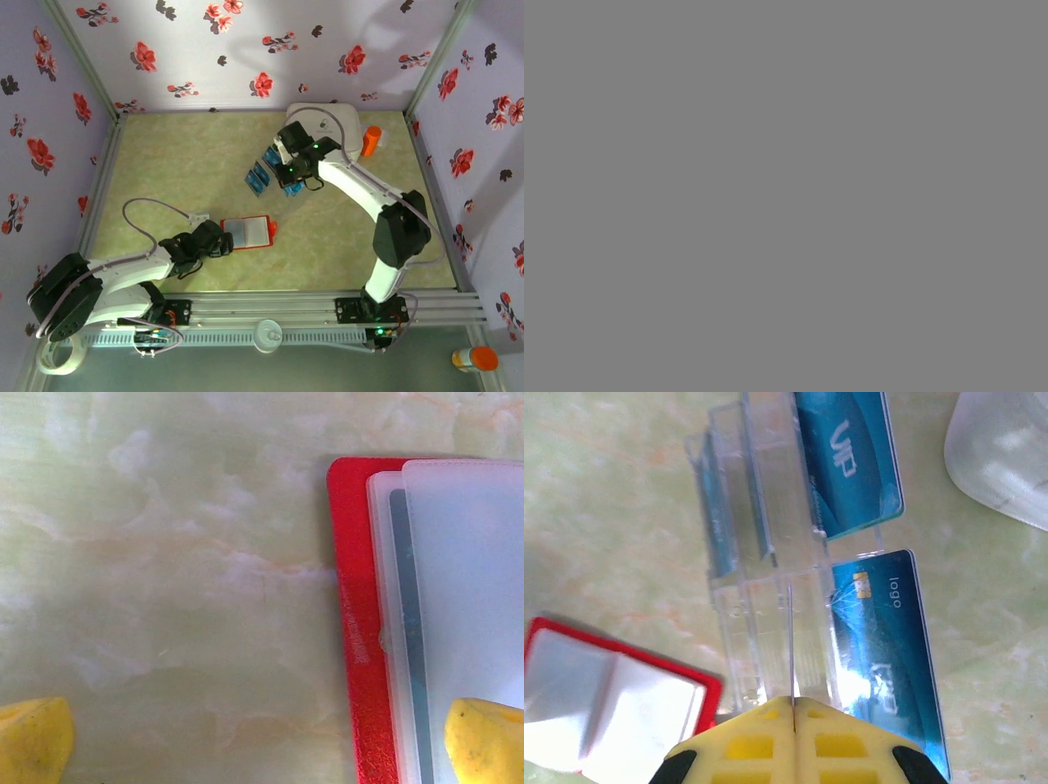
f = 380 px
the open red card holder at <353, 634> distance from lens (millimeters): 106
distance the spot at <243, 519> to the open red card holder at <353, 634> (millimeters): 45
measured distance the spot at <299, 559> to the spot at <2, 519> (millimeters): 81
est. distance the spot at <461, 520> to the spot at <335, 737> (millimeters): 73
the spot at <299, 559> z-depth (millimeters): 112
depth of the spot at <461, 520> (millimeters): 112
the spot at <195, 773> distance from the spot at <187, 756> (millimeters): 5
